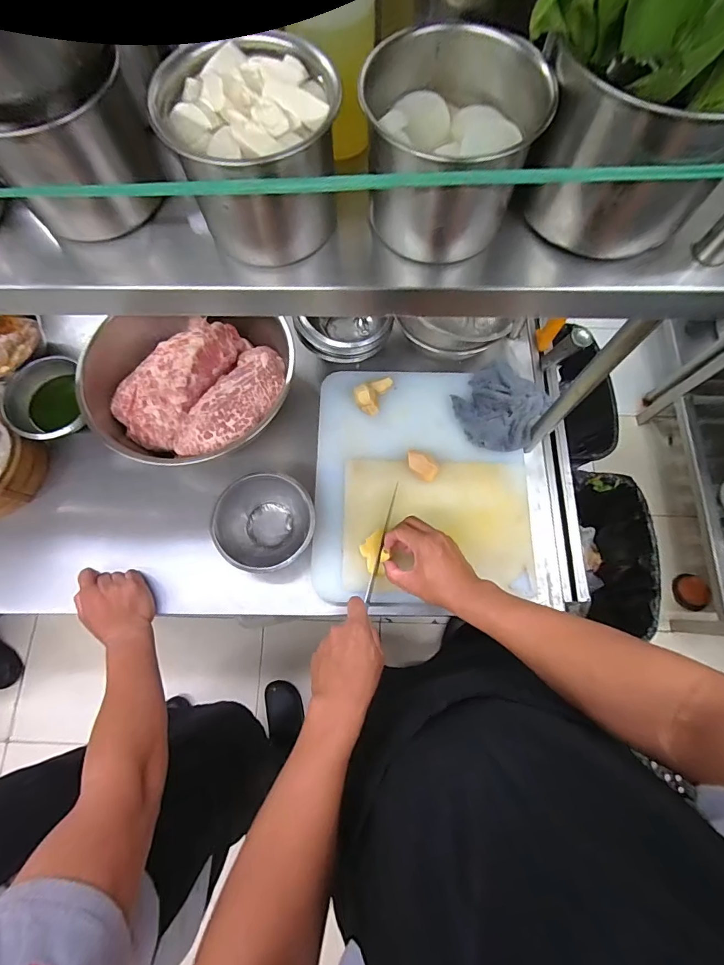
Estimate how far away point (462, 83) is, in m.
0.259
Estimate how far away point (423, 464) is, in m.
0.656
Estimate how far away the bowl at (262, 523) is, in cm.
65.4
